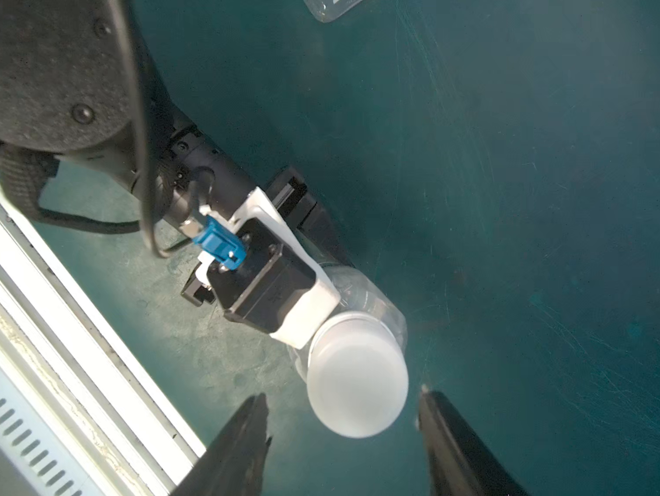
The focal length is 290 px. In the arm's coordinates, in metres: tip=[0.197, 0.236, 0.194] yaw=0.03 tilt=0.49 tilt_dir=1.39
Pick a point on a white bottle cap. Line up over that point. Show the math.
White bottle cap: pixel (356, 377)
Spot straight below the gripper: (334, 385)
Gap right in the image ≈ 0.009 m
Gap up in the image ≈ 0.003 m
Image right, in the arm's axes = (cos(yaw), sin(yaw)) = (cos(0.03), sin(0.03)) = (1.000, 0.030)
Image up, in the arm's axes = (-sin(yaw), cos(yaw)) = (-0.030, 1.000)
Move = gap right · image right + gap up · image up = 0.009 · (1.000, 0.030) + 0.003 · (-0.030, 1.000) = (0.009, 0.003) m
Target = tip + move = (0.197, 0.236) + (0.009, 0.003) = (0.206, 0.239) m
Length of the move = √(0.009² + 0.003²) = 0.009 m
Lined up already (within 0.02 m)? 0.009 < 0.02, so yes
